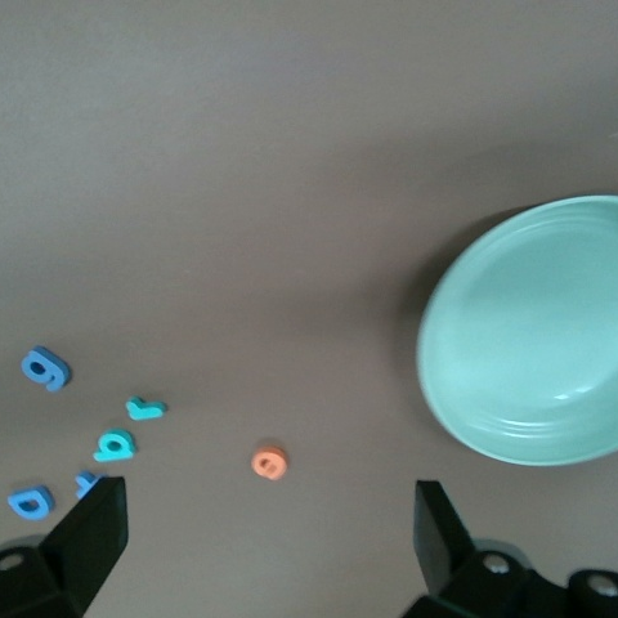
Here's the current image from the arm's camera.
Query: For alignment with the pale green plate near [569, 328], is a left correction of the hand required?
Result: no
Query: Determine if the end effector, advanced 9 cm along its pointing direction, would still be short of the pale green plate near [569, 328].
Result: yes
